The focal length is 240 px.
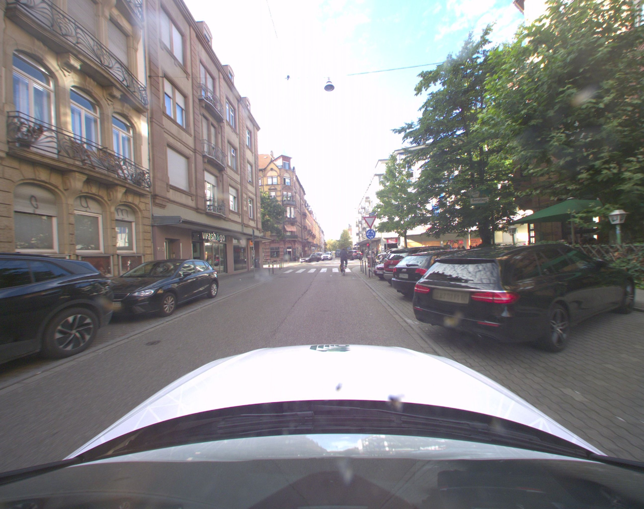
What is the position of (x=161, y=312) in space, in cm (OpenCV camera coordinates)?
(-417, 148, 609)

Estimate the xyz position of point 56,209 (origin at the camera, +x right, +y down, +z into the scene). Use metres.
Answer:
(-8.23, -1.31, 7.35)

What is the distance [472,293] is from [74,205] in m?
11.3

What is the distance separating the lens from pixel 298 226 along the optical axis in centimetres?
5522

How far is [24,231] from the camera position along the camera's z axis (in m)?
6.68

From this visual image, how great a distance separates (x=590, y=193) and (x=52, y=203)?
17.2 m

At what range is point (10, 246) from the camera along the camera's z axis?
6.07 metres

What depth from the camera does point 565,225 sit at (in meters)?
12.6

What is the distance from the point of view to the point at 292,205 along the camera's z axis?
4896cm

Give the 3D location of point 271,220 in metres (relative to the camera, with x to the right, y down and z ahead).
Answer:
(-8.95, -5.18, 39.18)

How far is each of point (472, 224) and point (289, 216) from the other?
149 ft

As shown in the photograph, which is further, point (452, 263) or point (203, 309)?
point (203, 309)

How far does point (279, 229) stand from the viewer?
44.2 m

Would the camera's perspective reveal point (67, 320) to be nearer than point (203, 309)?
Yes

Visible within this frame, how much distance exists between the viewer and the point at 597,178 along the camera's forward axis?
7.05 metres

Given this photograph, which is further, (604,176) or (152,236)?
(152,236)

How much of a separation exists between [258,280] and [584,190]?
14672 mm

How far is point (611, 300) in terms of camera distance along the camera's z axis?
467 centimetres

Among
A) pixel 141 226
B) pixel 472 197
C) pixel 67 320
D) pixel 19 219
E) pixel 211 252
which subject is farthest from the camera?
pixel 211 252

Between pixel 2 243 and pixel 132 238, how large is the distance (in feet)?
14.0

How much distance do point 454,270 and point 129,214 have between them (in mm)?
12079

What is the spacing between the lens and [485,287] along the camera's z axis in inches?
130

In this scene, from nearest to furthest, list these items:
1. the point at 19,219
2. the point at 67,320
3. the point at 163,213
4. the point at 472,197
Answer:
1. the point at 67,320
2. the point at 19,219
3. the point at 163,213
4. the point at 472,197
